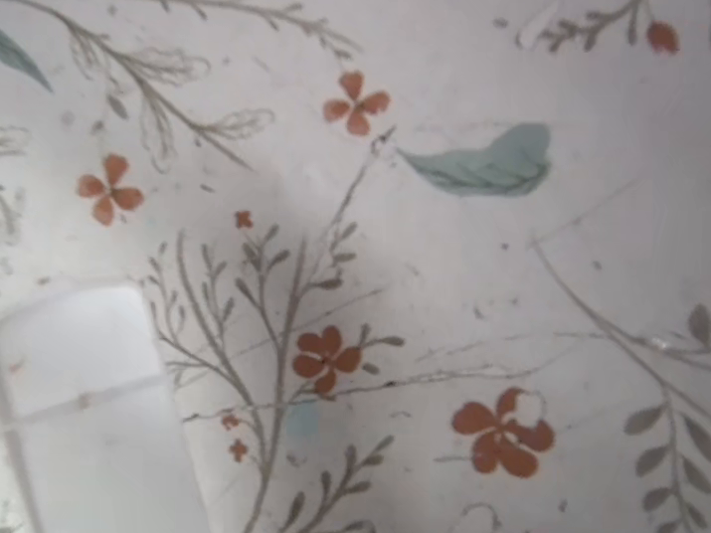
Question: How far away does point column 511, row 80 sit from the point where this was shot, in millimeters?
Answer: Around 151 mm

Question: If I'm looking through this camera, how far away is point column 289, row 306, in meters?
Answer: Around 0.139 m

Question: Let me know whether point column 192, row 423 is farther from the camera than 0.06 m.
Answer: Yes

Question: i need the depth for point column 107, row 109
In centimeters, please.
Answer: Around 14.4 cm

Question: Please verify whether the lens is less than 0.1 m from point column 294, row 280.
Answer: No

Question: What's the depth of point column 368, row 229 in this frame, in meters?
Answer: Around 0.143 m

